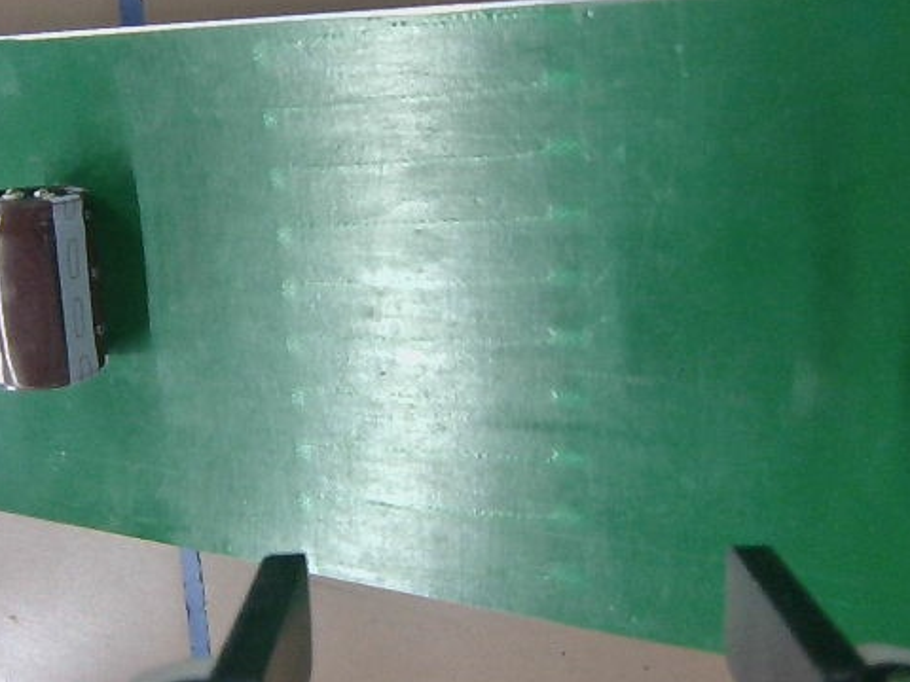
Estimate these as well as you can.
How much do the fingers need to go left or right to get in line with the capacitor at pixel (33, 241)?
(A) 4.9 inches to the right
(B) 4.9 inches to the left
(B)

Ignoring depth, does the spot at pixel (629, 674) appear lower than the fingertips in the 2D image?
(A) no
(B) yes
(B)

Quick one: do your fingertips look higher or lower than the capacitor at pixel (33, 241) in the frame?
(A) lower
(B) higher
(A)

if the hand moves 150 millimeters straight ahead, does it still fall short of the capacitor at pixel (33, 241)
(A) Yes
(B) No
(B)

